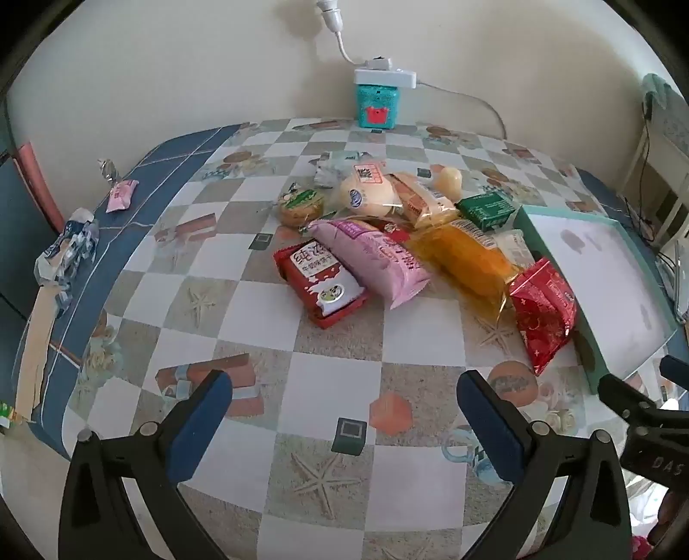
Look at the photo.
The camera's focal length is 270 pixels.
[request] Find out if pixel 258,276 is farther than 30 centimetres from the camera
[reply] No
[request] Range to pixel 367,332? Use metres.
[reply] About 0.203 metres
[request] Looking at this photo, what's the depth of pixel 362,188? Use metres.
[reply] About 0.237 metres
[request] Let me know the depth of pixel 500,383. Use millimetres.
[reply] About 174 millimetres
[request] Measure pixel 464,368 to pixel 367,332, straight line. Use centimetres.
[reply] About 8.2 centimetres
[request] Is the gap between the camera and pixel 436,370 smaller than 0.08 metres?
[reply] No
